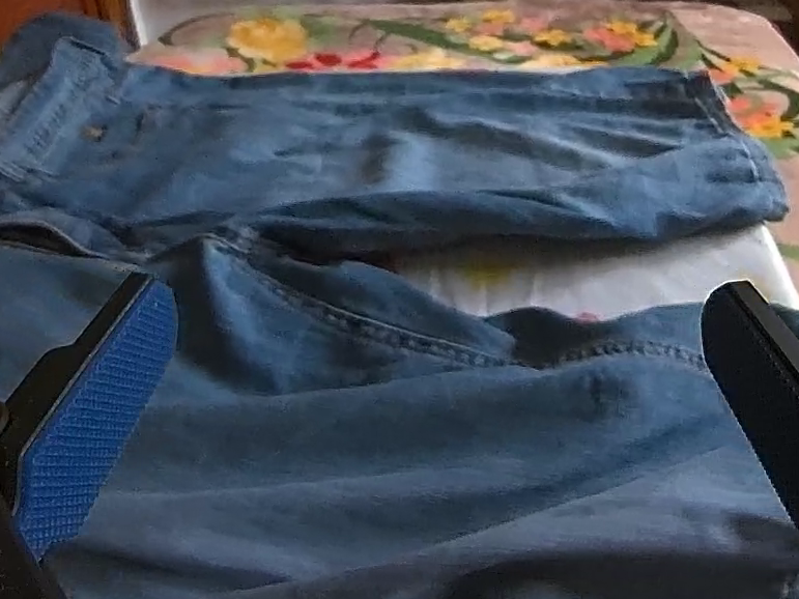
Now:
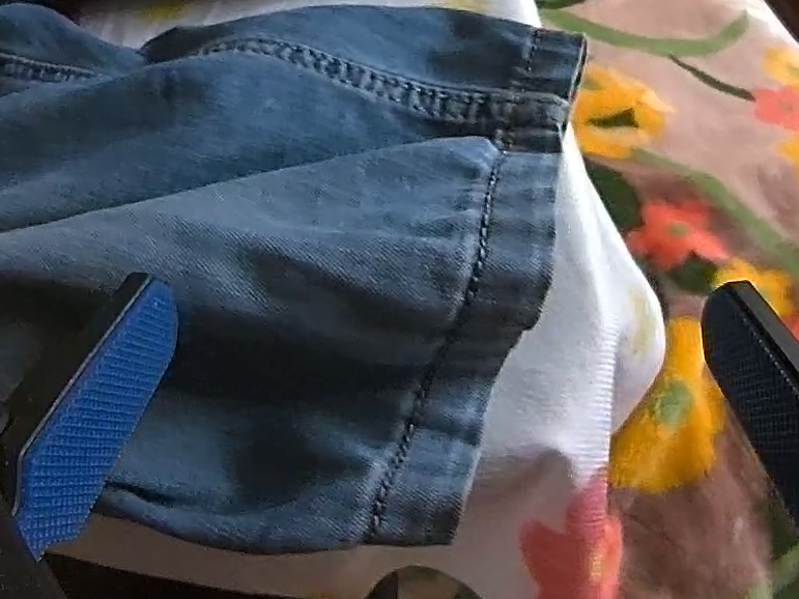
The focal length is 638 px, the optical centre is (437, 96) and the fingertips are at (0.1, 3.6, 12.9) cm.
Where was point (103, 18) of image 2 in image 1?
[425, 273]
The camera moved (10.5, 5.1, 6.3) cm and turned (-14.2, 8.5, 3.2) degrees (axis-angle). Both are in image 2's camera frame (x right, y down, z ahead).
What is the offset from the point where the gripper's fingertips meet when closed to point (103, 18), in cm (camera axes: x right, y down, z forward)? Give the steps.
Same point in image 1: (425, 273)
Lens distortion: too large to triangulate
Depth by eye ~ 26.9 cm
Right of the camera ~ -15.8 cm
Down from the camera ~ -3.7 cm
From the fingertips = (right, down, depth) - fingertips = (-15.8, -3.7, 26.9) - (0.1, 3.6, 12.9) = (-15.9, -7.3, 14.0) cm
If I closed now, would that point be between the fingertips? no
